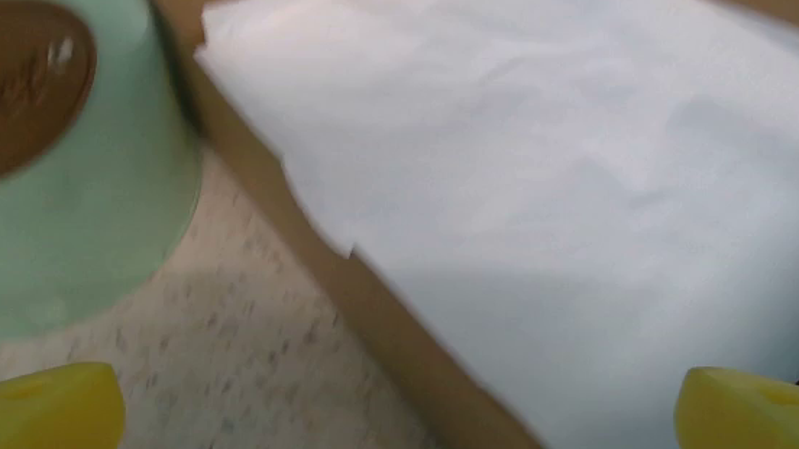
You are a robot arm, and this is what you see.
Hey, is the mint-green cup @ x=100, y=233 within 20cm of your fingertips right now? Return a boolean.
True
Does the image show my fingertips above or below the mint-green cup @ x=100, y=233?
Below
